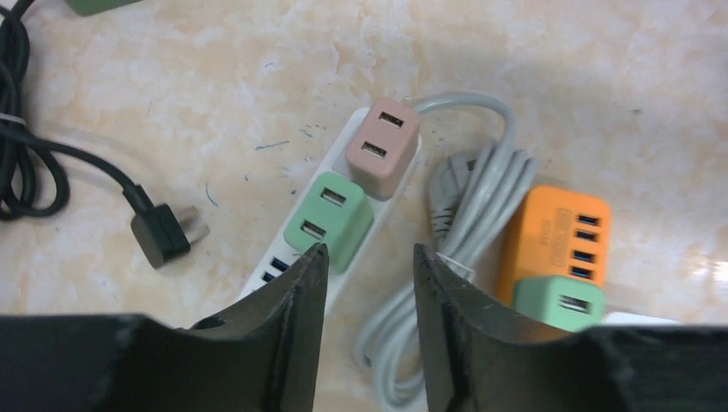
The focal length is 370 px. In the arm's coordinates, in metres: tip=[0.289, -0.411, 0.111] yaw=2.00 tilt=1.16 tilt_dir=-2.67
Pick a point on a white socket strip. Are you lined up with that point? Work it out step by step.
White socket strip: pixel (282, 255)
Where the gripper would land if it went straight down: (383, 277)
Offset right in the image: about -0.056 m
Offset up in the image: about 0.009 m
Image right, in the arm's axes = (cos(yaw), sin(yaw)) = (cos(2.00), sin(2.00)) = (-0.416, 0.909)
Image up, in the arm's axes = (-sin(yaw), cos(yaw)) = (-0.909, -0.416)
Move = offset right * image right + offset up * image up = -0.056 * (-0.416, 0.909) + 0.009 * (-0.909, -0.416) = (0.015, -0.055) m
New position = tip + move = (0.289, -0.411) + (0.015, -0.055) = (0.304, -0.466) m
Distance to move = sqrt(0.015^2 + (-0.055)^2) = 0.057 m
Lined up (within 0.02 m)? 0.057 >= 0.02, so no
